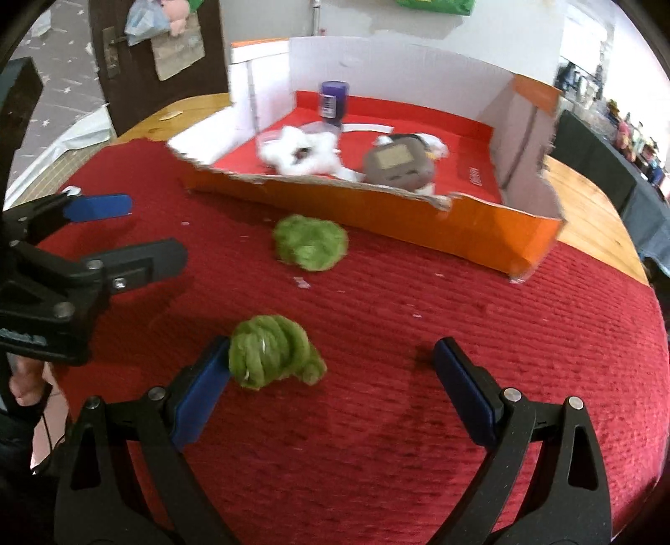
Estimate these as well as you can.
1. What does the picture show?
Black grippers with blue pads reach over a table with a red cover, two fuzzy green bundles and an open box holding several small items.
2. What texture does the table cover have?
It has a bumpy, ribbed woven texture.
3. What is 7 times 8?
It's 56.
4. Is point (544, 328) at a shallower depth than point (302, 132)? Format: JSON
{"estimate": true}
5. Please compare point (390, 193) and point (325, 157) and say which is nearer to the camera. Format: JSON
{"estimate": "point (390, 193)"}
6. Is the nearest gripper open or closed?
The nearest gripper is open, with its jaws spread apart.
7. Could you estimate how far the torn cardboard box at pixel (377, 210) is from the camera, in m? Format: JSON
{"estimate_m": 0.124}
